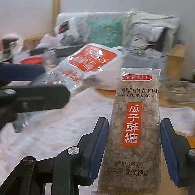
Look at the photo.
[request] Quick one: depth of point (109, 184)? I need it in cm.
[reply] 9.9 cm
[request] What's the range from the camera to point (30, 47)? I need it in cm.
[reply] 197.7 cm
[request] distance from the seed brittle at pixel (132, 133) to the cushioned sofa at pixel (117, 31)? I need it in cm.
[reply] 176.4 cm
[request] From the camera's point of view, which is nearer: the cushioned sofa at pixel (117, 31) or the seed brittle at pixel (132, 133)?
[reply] The seed brittle
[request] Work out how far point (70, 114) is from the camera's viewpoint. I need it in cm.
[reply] 52.4 cm
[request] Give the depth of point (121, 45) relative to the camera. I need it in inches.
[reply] 69.4 in
